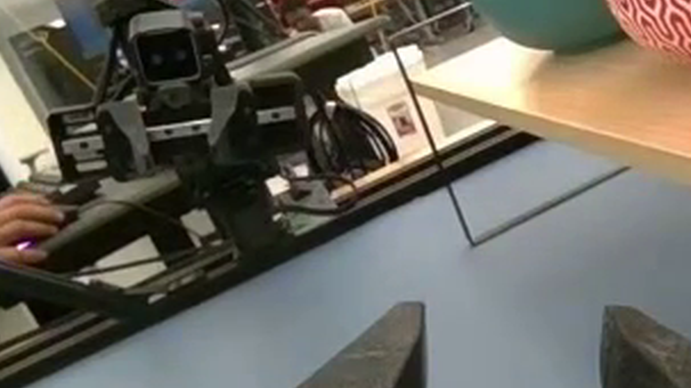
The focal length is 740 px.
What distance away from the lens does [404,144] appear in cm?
84.2

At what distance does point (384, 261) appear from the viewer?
648 mm

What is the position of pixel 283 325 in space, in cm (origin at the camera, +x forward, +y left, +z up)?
(61.4, 4.8, -10.7)

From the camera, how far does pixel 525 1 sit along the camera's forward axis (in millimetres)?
416

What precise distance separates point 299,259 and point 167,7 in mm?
259

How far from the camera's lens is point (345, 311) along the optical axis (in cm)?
59.1

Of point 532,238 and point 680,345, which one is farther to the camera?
point 532,238

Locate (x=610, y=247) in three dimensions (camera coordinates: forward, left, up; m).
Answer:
(0.517, -0.193, -0.039)

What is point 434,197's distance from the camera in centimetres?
74.7

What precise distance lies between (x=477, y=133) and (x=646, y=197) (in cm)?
26.6

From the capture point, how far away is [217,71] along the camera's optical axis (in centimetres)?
62.1

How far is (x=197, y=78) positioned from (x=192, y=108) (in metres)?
0.024

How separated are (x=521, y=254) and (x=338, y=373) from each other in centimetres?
49.9

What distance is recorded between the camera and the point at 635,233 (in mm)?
521

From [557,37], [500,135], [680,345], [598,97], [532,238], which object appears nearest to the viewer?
[680,345]

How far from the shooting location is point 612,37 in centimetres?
43.2

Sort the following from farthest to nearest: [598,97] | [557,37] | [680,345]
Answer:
1. [557,37]
2. [598,97]
3. [680,345]

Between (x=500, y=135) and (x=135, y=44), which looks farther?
(x=500, y=135)

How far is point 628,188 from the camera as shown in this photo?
1.933ft

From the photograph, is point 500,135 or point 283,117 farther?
point 500,135

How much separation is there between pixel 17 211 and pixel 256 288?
0.244m

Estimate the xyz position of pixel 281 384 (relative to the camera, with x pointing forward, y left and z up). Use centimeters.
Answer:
(53.3, 4.3, -13.5)

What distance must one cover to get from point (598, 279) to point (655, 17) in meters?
0.246
